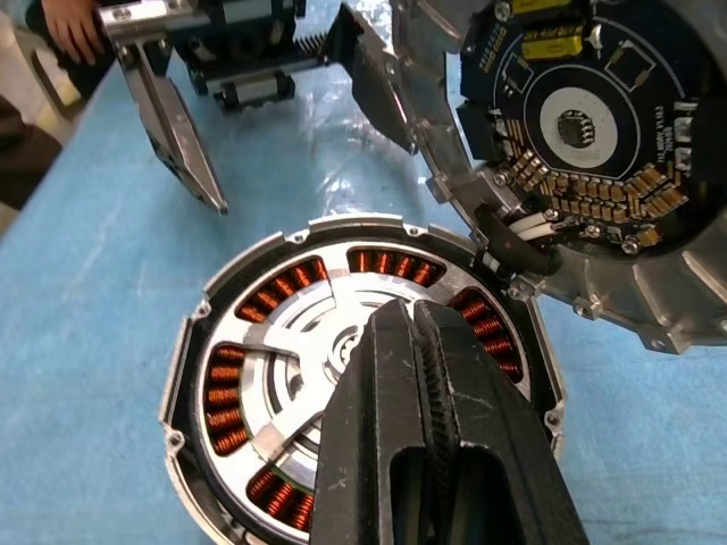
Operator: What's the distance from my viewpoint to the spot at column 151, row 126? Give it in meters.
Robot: 0.156 m.
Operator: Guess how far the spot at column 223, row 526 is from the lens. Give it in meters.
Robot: 0.092 m.
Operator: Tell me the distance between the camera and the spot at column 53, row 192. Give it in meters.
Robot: 0.202 m.
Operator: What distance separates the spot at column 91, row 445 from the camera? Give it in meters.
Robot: 0.126 m.
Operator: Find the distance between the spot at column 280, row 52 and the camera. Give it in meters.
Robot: 0.201 m.
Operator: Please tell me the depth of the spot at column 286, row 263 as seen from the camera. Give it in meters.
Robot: 0.127 m.
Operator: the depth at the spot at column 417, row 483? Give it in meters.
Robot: 0.058 m.
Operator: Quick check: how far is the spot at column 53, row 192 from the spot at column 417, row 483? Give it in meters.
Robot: 0.214 m.
